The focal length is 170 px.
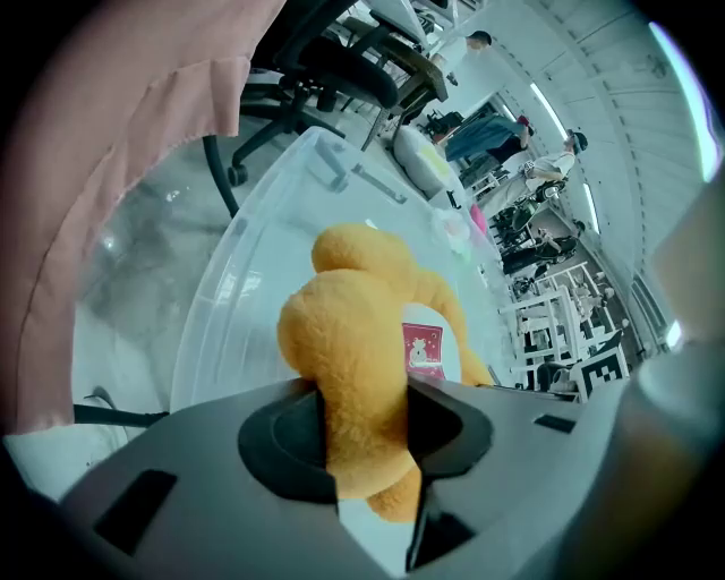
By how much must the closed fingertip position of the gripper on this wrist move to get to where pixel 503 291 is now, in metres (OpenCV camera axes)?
(1.976, -0.016, 1.964)

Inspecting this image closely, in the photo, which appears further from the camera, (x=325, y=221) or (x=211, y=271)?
(x=325, y=221)

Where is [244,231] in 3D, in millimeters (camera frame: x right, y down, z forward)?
(-128, -61, 153)

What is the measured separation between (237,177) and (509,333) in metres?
2.74

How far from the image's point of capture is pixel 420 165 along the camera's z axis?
3.506 ft

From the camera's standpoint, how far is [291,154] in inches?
8.56

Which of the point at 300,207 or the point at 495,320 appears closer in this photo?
the point at 300,207

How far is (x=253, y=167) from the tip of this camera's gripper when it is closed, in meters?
0.72

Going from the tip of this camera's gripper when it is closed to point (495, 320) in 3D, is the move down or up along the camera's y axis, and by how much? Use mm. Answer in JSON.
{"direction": "down", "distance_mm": 259}

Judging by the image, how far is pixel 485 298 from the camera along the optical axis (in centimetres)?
141.6

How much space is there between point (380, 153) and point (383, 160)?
0.294ft

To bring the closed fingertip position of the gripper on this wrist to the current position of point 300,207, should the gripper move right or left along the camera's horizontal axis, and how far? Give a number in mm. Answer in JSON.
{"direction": "left", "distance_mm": 206}

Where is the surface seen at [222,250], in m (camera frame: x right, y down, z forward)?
(-0.132, -0.035, 0.129)

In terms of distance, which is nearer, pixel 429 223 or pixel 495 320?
pixel 429 223

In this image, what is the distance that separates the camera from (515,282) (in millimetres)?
3146

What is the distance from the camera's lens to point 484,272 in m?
1.60

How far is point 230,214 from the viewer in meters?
0.33

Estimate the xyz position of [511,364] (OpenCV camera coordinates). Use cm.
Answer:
(171.3, 88.5, 155.2)

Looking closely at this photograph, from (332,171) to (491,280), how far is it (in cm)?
208.7

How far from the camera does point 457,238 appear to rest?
1.07 m

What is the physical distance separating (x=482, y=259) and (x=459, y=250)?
246 millimetres

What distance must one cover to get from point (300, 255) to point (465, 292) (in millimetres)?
1125

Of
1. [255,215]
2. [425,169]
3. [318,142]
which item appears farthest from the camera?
[425,169]

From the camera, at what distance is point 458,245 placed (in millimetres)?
1101

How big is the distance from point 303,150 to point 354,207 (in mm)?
232

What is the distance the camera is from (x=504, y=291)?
214.4cm

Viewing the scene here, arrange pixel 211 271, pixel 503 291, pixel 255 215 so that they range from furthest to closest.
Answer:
pixel 503 291
pixel 255 215
pixel 211 271
